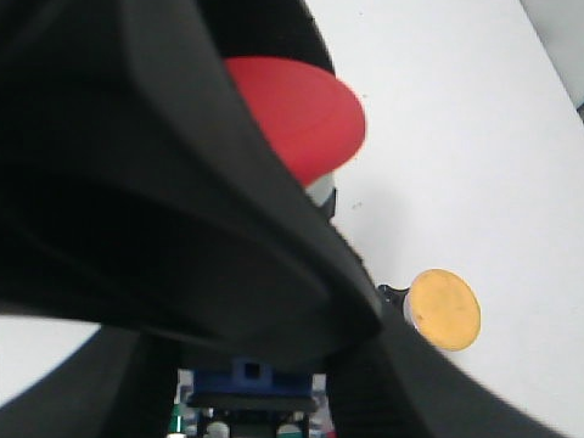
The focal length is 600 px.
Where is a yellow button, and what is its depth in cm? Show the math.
Position in the image: (442, 305)
Opposite edges: (414, 279), (474, 339)
Span in the image = sqrt((474 - 414)^2 + (339 - 279)^2) = 85 px
Real span: about 4.0 cm
Depth = focal length * real span / span in the image = 600 * 4.0 / 85 = 28.2 cm
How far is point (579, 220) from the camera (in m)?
0.459
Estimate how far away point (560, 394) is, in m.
0.384
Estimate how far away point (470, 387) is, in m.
0.074
